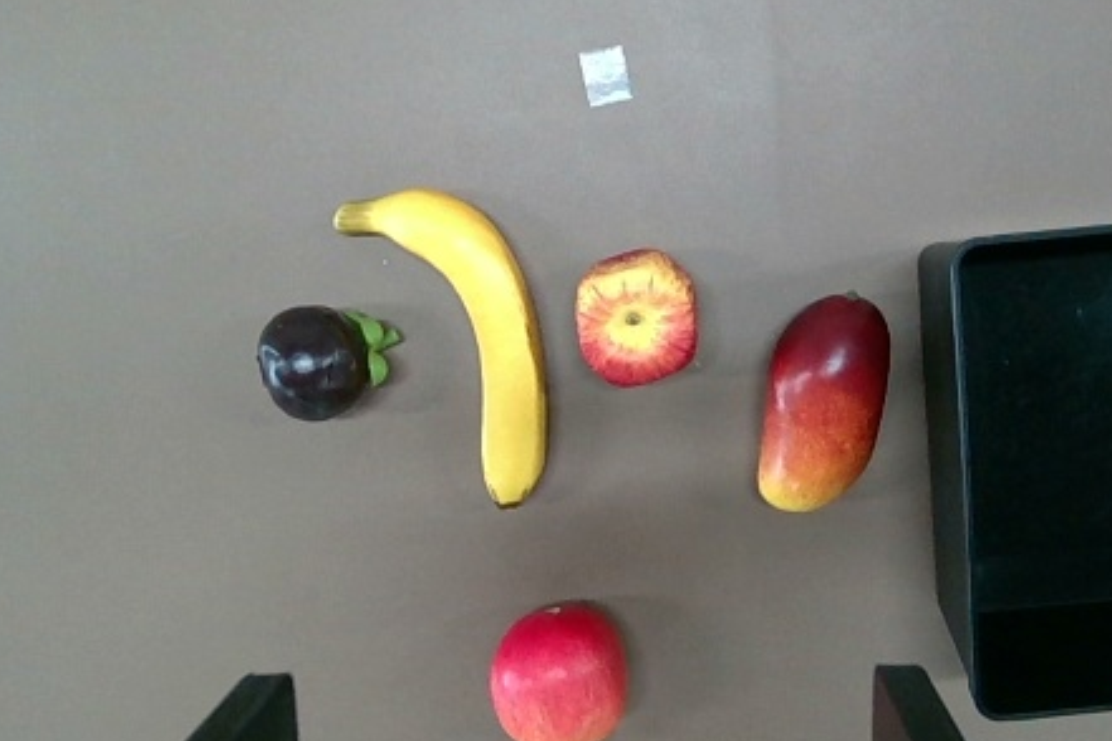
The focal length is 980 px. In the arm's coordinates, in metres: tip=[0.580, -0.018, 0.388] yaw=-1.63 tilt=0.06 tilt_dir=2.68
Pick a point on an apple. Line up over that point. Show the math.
Apple: at (636, 298)
Where the gripper would land: (650, 349)
Gap right in the picture ≈ -0.006 m
Gap up in the picture ≈ 0.026 m
Picture right, in the arm's axes = (cos(yaw), sin(yaw)) = (cos(-1.63), sin(-1.63)) = (-0.059, -0.998)
Picture up, in the arm's axes = (-sin(yaw), cos(yaw)) = (0.998, -0.059)
Move = gap right × picture right + gap up × picture up = -0.006 × (-0.059, -0.998) + 0.026 × (0.998, -0.059) = (0.026, 0.004) m
Goal = tip + move = (0.580, -0.018) + (0.026, 0.004) = (0.606, -0.014) m
Length of the move = √(0.026² + 0.004²) = 0.026 m
Already lined up (within 0.02 m)? 0.026 ≥ 0.02, so no
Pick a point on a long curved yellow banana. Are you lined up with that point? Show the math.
Long curved yellow banana: at (434, 225)
Where the gripper would land: (650, 349)
Gap right in the picture ≈ -0.114 m
Gap up in the picture ≈ 0.063 m
Picture right, in the arm's axes = (cos(yaw), sin(yaw)) = (cos(-1.63), sin(-1.63)) = (-0.059, -0.998)
Picture up, in the arm's axes = (-sin(yaw), cos(yaw)) = (0.998, -0.059)
Move = gap right × picture right + gap up × picture up = -0.114 × (-0.059, -0.998) + 0.063 × (0.998, -0.059) = (0.070, 0.110) m
Goal = tip + move = (0.580, -0.018) + (0.070, 0.110) = (0.650, 0.092) m
Length of the move = √(0.070² + 0.110²) = 0.130 m
Lined up (within 0.02 m)? 0.130 ≥ 0.02, so no
